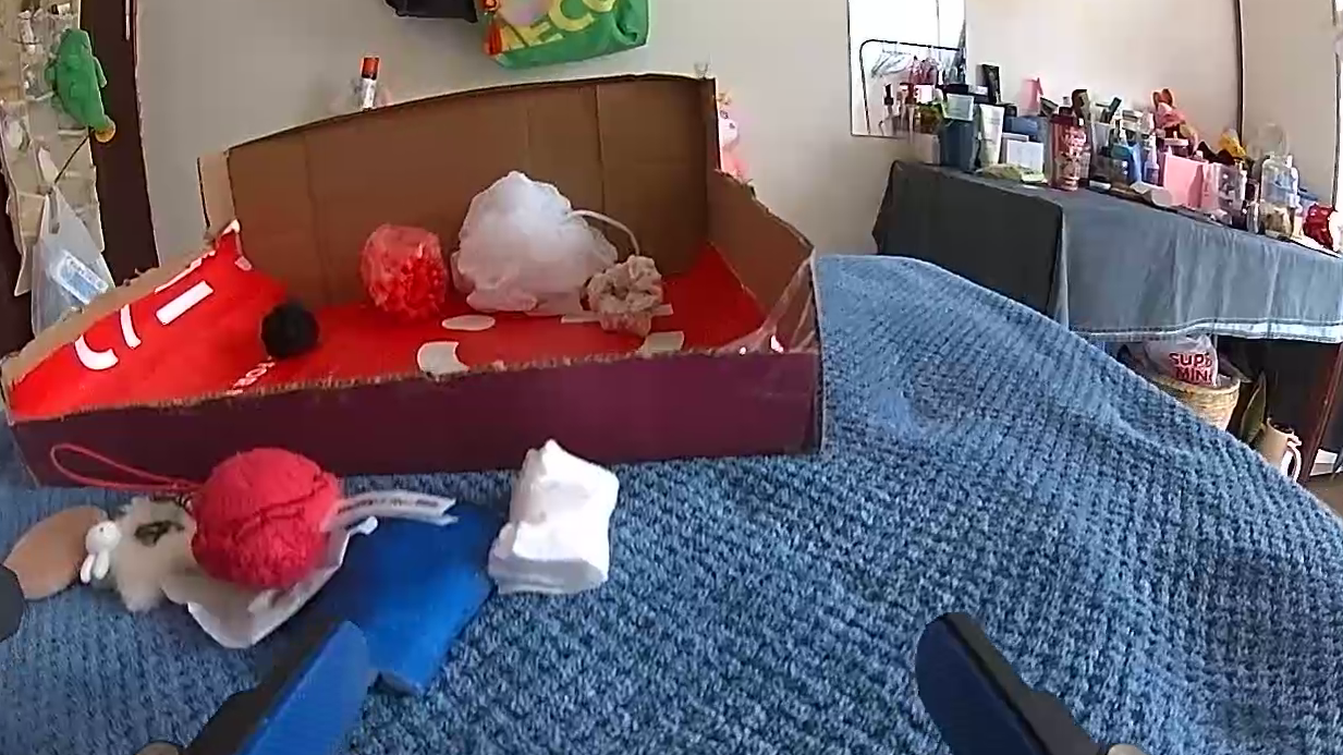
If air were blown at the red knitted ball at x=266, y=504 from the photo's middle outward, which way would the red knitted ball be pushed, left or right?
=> left
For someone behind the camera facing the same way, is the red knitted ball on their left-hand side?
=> yes
